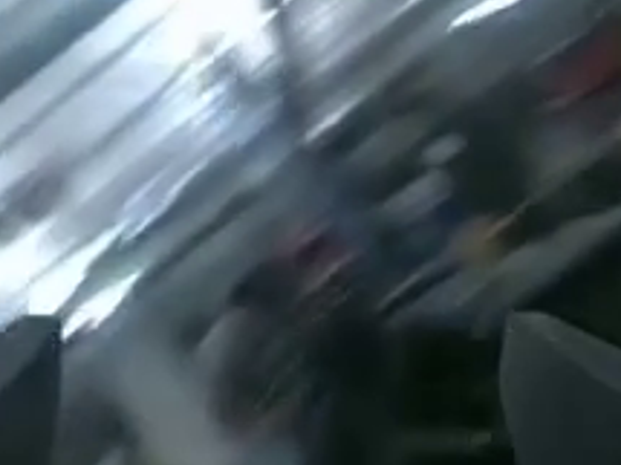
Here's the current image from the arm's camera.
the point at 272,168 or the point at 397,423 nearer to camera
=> That would be the point at 397,423.
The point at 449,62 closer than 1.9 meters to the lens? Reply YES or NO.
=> NO
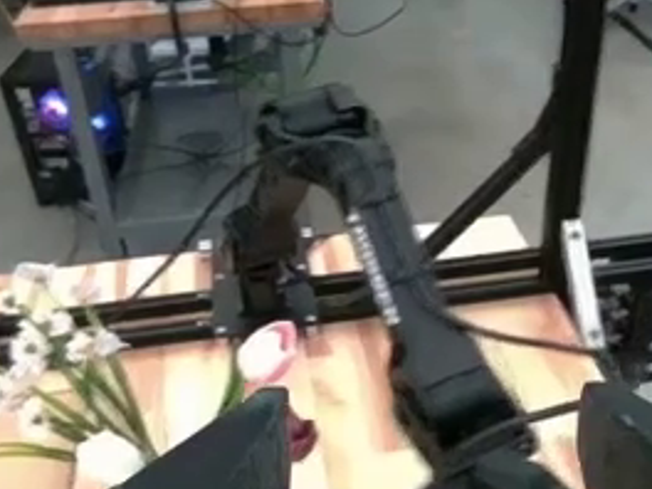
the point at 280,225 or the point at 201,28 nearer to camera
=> That would be the point at 280,225.
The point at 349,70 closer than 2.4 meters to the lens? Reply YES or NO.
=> NO
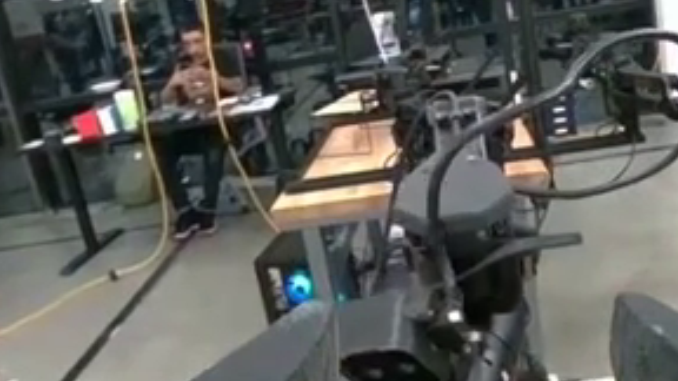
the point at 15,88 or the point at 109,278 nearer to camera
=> That would be the point at 109,278.
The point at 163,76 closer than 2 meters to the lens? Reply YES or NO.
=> NO
